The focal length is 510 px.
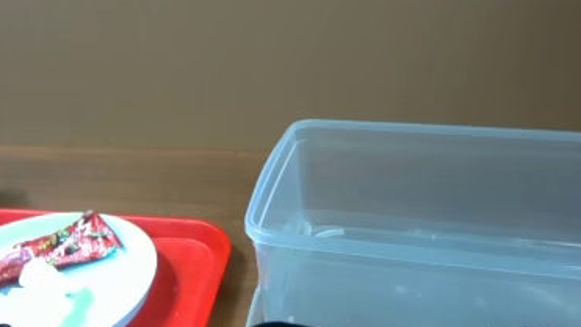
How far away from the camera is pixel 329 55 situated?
0.581 m

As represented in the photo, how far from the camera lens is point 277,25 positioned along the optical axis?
57.2 cm

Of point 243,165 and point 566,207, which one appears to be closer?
point 566,207

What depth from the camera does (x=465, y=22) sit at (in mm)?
554

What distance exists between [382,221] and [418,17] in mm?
234

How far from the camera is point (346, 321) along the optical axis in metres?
0.325

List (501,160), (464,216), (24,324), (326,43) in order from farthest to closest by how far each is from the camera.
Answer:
(326,43)
(464,216)
(501,160)
(24,324)

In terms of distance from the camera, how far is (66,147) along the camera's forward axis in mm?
651

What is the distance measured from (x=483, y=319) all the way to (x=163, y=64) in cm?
45.6

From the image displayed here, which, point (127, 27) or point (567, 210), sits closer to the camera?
point (567, 210)

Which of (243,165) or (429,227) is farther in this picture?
(243,165)

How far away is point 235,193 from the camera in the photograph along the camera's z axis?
1.755 feet

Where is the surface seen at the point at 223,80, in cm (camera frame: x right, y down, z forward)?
(-8.1, -9.9, 60.5)

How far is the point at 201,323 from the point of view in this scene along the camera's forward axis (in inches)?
13.61

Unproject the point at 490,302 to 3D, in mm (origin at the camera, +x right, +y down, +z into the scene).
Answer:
(111, 77, 286)

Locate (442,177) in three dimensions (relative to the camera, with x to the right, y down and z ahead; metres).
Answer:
(0.130, 0.012, 0.442)

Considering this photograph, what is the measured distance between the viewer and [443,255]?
0.908ft

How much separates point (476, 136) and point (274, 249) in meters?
0.210

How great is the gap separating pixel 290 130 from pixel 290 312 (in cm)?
14.8

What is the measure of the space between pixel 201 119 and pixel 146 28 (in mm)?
126

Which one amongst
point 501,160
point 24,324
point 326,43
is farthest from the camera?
point 326,43

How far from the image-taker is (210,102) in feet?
2.030

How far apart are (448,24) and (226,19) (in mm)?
244
